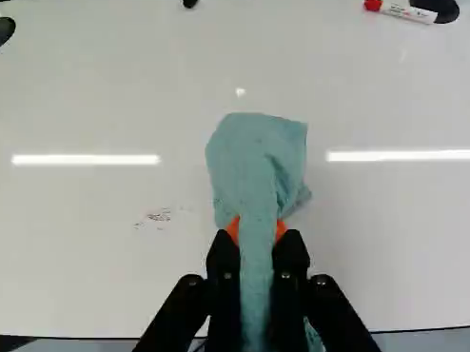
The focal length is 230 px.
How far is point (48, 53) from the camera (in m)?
0.389
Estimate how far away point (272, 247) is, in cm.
12.1
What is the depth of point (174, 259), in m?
0.280
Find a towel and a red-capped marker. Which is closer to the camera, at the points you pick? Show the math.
Towel: at (256, 151), depth: about 14.7 cm
Red-capped marker: at (376, 5), depth: about 38.4 cm
Depths: 14.7 < 38.4
Closer to the camera: towel
